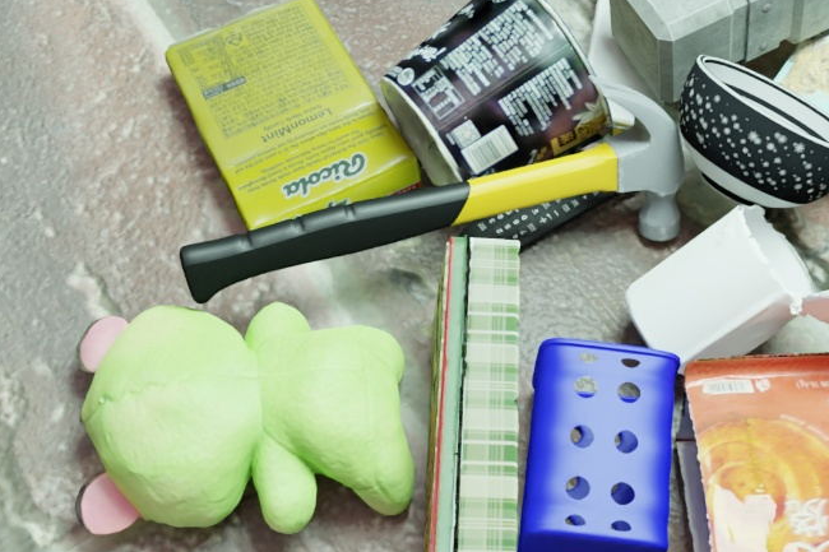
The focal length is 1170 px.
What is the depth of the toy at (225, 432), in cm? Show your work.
Endpoints: (79, 417), (402, 417)
Real span: about 18.7 cm
Apparent span = 402 - 79 = 323 px
Distance = focal length * real span / apparent span = 1170 * 18.7 / 323 = 67.7 cm
